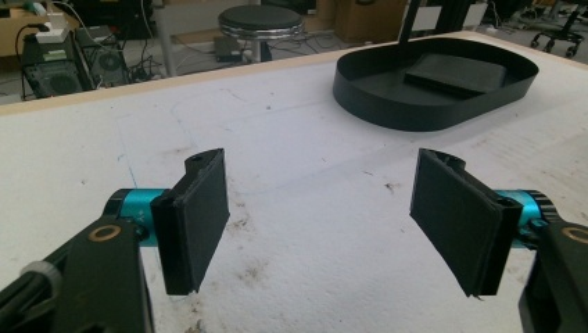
Prompt: Does the spot at pixel column 160, row 63 appear closer to the camera than the flat black block near column 452, row 72 in this picture?
Response: no

Prompt: Does the spot at pixel column 311, row 312 appear closer to the camera than the spot at pixel column 334, row 160 in this picture?
Response: yes

Prompt: Does the spot at pixel column 549, row 190 appear closer to the camera than the spot at pixel column 391, row 63 in this picture?
Response: yes

Prompt: Depth to the spot at pixel column 144, row 32, please. Give it in cm.
Response: 203.7

